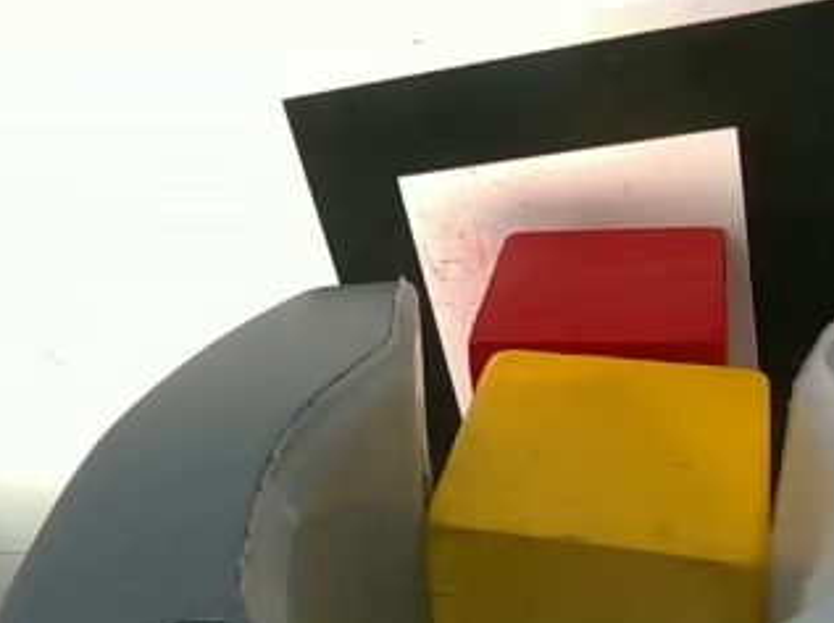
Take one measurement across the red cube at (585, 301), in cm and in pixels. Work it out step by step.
Real size ≈ 4.0 cm
Edge pixels: (480, 311), (726, 288)
Size in pixels = √((726 − 480)² + (311 − 288)²) = 247 px
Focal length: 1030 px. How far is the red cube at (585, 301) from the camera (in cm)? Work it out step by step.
Depth = focal length × real size ÷ size in pixels = 1030 × 4.0 ÷ 247 = 16.7 cm
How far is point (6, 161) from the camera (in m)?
0.214
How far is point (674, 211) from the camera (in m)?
0.184
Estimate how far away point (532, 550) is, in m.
0.117
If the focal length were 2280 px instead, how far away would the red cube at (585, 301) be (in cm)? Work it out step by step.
Depth = focal length × real size ÷ size in pixels = 2280 × 4.0 ÷ 247 = 36.9 cm
